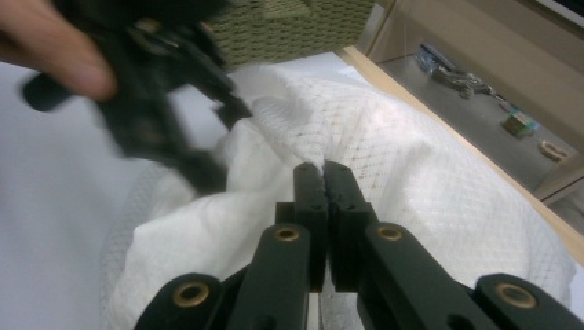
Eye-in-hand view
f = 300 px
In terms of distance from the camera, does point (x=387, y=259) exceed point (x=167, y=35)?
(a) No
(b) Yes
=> a
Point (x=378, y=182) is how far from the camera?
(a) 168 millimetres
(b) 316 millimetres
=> a
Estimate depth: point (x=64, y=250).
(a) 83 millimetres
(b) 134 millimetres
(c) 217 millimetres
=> c
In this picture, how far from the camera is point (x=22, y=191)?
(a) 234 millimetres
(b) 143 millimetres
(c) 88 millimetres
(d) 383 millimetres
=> a
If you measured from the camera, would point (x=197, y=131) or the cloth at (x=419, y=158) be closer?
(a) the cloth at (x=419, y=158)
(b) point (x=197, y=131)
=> a
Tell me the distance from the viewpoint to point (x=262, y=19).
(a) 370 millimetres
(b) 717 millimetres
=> a
